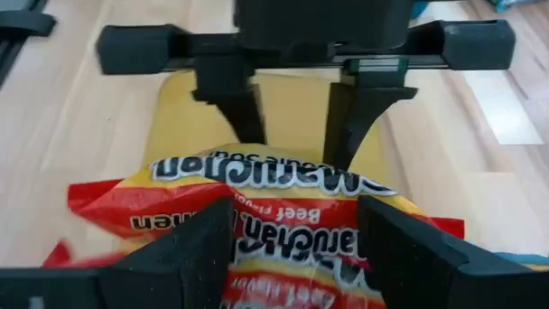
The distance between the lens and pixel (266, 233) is ten centimetres.
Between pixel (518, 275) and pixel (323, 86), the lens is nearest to pixel (518, 275).
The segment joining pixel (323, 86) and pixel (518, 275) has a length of twenty-four centimetres.
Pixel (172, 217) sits ten centimetres from the camera.
